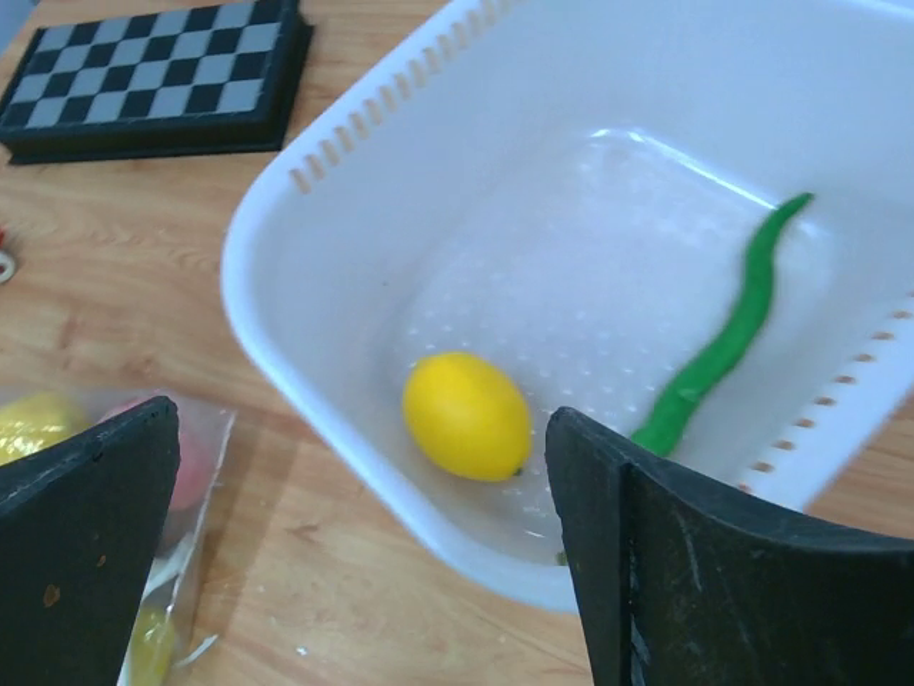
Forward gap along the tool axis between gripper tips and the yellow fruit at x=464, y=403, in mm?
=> 112 millimeters
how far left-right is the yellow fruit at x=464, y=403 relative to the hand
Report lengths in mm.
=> 50 millimeters to the right
